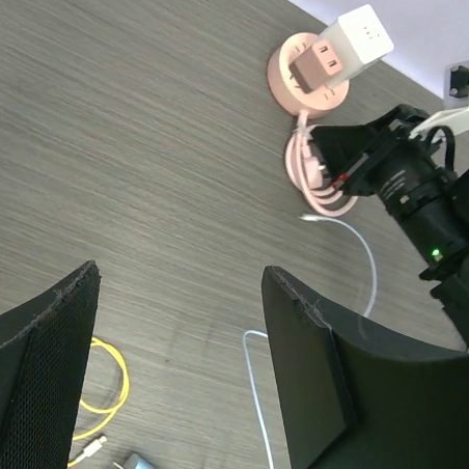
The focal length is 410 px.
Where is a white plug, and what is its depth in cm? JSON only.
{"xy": [359, 38], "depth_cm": 42.8}
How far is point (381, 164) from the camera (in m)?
0.388
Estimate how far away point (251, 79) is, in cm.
49.0
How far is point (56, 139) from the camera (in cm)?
39.7
